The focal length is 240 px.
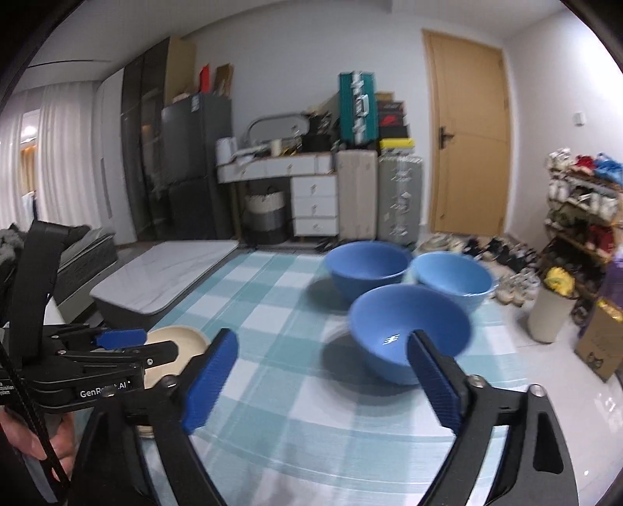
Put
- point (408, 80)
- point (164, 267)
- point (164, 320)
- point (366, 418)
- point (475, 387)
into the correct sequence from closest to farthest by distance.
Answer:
point (475, 387)
point (366, 418)
point (164, 320)
point (164, 267)
point (408, 80)

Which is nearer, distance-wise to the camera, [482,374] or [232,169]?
[482,374]

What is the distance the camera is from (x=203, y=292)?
51.2 centimetres

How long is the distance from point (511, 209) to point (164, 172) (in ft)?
11.727

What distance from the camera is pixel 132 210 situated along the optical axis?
6.868 ft

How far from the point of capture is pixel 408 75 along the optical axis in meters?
1.527

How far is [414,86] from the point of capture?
61.89 inches

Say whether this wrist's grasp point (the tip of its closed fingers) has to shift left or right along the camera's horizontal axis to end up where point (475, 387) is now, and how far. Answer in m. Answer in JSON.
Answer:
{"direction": "right", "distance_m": 0.053}

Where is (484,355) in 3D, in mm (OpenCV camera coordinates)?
(262, 140, 302)

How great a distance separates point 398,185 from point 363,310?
150.3cm

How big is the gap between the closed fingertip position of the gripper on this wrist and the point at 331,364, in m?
0.224

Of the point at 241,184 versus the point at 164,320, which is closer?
the point at 164,320

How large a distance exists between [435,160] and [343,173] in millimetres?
979

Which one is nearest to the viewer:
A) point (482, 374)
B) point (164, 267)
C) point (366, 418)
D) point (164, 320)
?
point (366, 418)

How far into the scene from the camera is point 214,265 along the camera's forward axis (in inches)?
34.03

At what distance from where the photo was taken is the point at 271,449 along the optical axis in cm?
20.8

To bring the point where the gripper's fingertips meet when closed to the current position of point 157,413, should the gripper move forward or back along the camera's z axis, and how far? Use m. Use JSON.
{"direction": "back", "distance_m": 0.076}

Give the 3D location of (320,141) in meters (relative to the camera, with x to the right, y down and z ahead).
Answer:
(-0.016, -0.948, 1.600)

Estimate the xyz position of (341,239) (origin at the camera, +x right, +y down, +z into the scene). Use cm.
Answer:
(14.9, -23.1, 187.2)

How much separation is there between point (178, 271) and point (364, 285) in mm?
771

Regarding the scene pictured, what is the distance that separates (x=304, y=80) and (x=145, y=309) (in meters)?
2.201

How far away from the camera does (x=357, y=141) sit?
154.9 centimetres

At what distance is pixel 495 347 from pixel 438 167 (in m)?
2.070

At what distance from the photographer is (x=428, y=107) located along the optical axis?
5.395 feet

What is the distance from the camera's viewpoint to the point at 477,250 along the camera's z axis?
154.3 centimetres

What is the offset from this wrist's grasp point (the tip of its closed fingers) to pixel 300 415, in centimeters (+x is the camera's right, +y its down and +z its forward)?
(-2.7, 14.1, 12.3)

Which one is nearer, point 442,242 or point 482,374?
point 482,374
